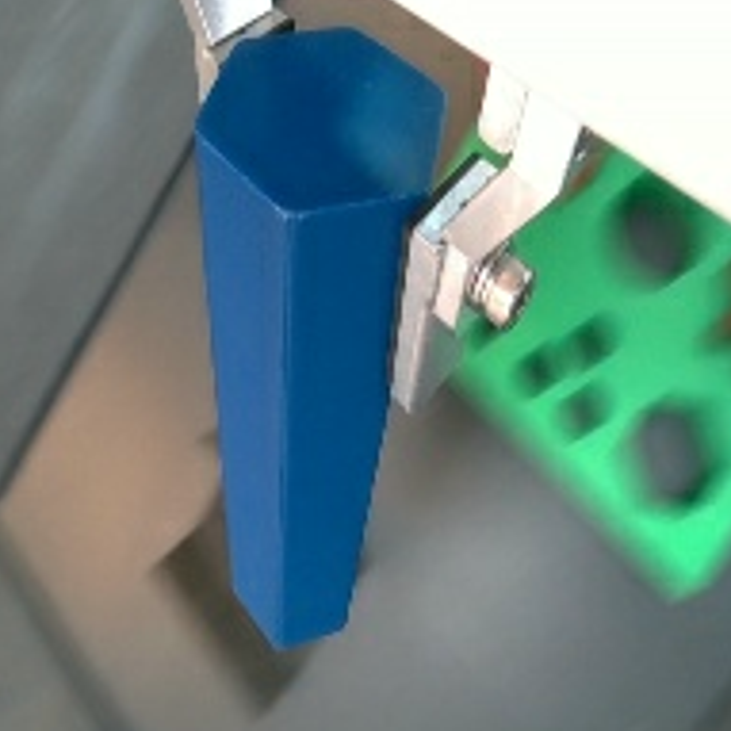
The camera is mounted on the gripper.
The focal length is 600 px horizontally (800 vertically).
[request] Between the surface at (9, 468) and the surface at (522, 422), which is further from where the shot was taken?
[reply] the surface at (9, 468)
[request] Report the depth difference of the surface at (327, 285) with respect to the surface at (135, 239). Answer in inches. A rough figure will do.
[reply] -15 inches
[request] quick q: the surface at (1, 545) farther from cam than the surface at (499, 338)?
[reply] yes
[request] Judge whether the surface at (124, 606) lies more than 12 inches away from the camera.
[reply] yes
